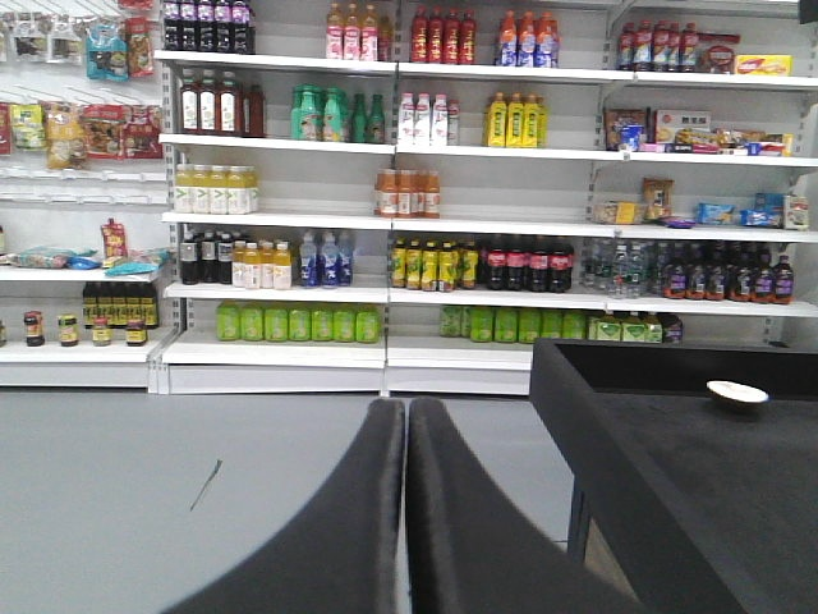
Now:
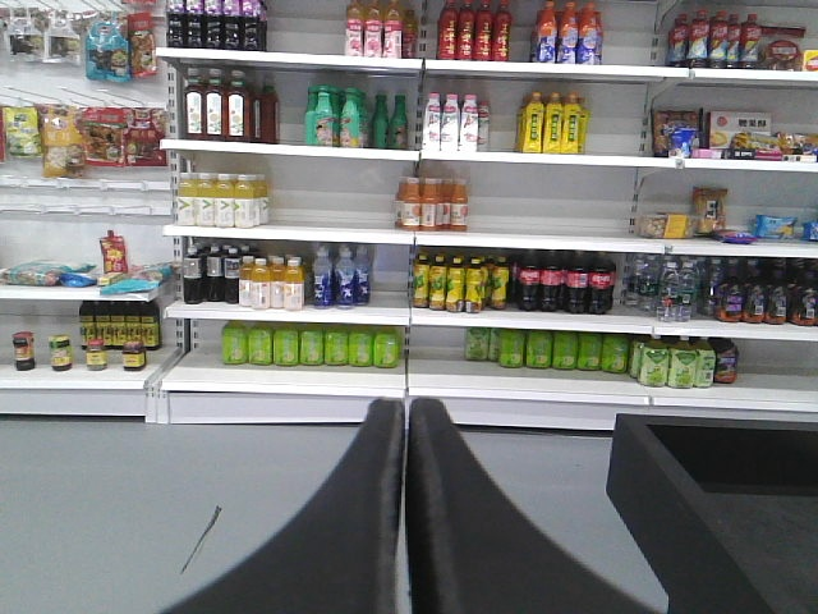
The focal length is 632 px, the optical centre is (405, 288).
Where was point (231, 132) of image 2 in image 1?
[224, 127]
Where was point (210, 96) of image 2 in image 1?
[204, 95]
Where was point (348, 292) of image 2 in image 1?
[332, 273]
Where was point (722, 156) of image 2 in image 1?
[665, 150]
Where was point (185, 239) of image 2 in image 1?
[181, 226]
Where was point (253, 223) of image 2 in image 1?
[245, 210]
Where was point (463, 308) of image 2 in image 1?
[436, 288]
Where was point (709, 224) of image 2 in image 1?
[657, 211]
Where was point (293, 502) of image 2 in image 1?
[285, 456]
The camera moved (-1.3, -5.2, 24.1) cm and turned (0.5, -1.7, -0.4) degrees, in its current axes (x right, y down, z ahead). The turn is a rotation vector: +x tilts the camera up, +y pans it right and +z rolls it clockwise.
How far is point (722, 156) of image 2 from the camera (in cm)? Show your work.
Same point in image 1: (665, 150)
Lens distortion: small
Corrected for the turn = (665, 150) rotated by (-0.5, 1.7, 0.4) degrees = (688, 156)
Shift in x = 688 - 722 = -34 px
Pixels from centre = 688 - 405 = 283 px
Depth = (focal length * move right - pixels from centre * move ahead) / shift = (632 * (-1.3) - 283 * 24.1) / (-34) = (-821.6 - 6820.3) / (-34) = -7641.9 / (-34) = 224.8 cm
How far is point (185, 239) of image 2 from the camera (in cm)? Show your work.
Same point in image 1: (181, 226)
Lens distortion: small
Corrected for the turn = (181, 226) rotated by (-0.5, 1.7, 0.4) degrees = (202, 231)
Shift in x = 202 - 185 = 17 px
Pixels from centre = 202 - 405 = -203 px
Depth = (focal length * move right - pixels from centre * move ahead) / shift = (632 * (-1.3) - (-203) * 24.1) / 17 = (-821.6 - (-4892.3)) / 17 = 4070.7 / 17 = 239.5 cm
